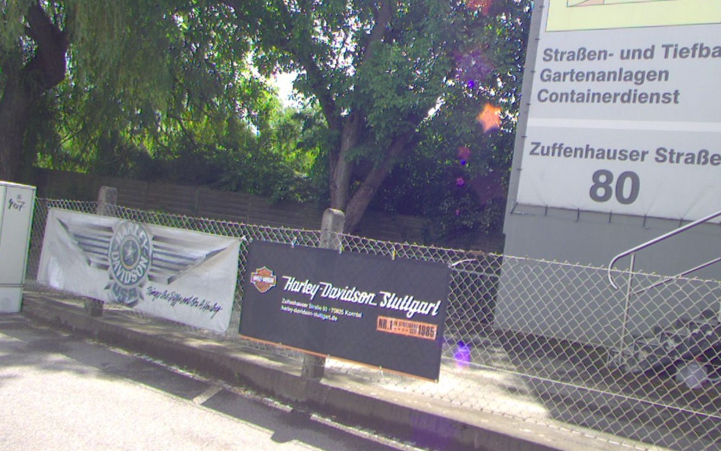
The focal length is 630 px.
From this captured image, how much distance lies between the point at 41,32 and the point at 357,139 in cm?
938

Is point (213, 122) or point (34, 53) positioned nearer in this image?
point (34, 53)

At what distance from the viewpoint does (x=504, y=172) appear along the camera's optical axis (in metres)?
17.7

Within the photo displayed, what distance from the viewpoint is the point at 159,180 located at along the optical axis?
22003mm

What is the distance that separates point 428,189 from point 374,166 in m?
2.38

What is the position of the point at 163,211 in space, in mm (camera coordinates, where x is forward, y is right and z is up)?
(19132, -5538, 382)

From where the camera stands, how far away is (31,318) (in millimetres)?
7288

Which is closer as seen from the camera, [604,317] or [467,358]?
[467,358]

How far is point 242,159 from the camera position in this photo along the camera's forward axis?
65.2 feet

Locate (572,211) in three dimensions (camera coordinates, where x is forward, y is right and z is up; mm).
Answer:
(9071, 3147, 207)

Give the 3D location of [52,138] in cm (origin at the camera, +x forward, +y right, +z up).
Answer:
(2184, -962, 264)

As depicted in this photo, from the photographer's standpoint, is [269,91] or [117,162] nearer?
[117,162]

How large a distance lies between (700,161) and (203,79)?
17.2 metres

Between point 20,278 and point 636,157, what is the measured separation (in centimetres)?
778

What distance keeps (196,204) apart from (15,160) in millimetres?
5541

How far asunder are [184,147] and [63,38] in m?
7.87

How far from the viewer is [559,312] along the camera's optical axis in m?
9.01

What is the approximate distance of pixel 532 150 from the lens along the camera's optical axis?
377 inches

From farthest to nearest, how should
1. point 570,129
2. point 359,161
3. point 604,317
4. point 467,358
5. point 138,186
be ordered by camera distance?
point 138,186, point 359,161, point 570,129, point 604,317, point 467,358

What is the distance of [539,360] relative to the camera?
7234 mm

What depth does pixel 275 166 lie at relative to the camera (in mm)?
18580

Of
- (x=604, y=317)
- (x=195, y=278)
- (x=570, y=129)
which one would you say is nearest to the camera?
(x=195, y=278)

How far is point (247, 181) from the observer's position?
63.6 ft
